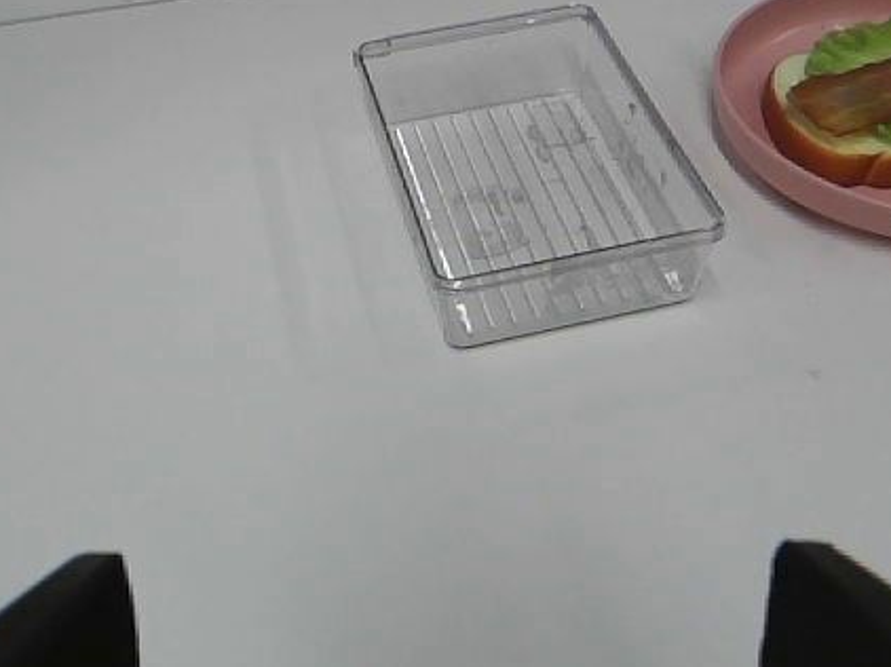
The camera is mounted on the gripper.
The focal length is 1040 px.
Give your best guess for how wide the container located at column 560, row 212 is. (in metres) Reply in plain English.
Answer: From the image, the width of the container located at column 560, row 212 is estimated at 0.136 m.
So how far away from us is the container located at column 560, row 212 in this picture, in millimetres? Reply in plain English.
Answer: Relative to the camera, the container located at column 560, row 212 sits at a depth of 538 mm.
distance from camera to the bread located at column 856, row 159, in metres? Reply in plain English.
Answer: The distance from the camera to the bread located at column 856, row 159 is 0.526 m.
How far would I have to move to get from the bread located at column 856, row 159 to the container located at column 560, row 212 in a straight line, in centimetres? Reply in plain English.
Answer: The bread located at column 856, row 159 and the container located at column 560, row 212 sit about 14.9 cm from each other.
